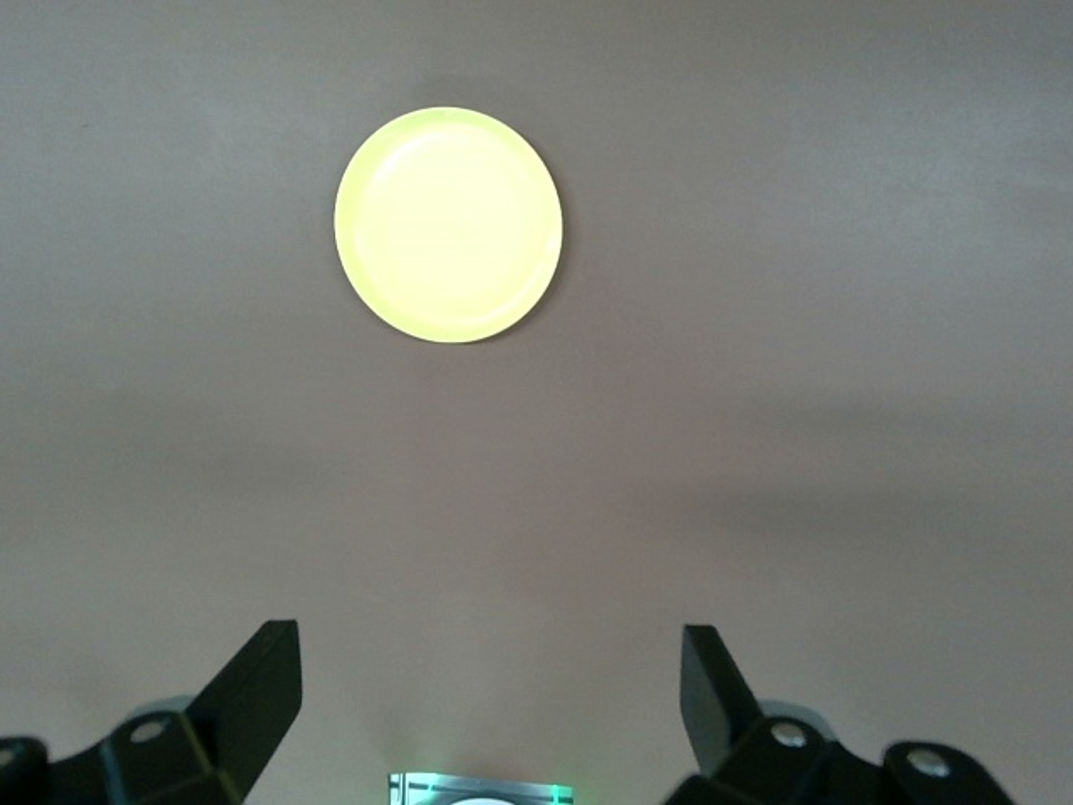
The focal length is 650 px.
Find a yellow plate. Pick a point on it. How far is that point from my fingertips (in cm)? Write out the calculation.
Where the fingertips would meet: at (498, 641), depth ≈ 16.4 cm
Yellow plate: at (448, 227), depth ≈ 53.9 cm
Forward = object depth − fingertip depth = 53.9 − 16.4 = 37.5 cm
Right of the fingertips ≈ -6.6 cm
Down from the fingertips ≈ -20.8 cm
Straight-line distance = √(forward² + right² + down²) = √(37.5² + (-6.6)² + (-20.8)²) = 43.4 cm
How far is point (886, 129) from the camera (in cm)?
51.4
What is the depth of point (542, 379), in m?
0.573
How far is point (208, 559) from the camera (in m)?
0.627
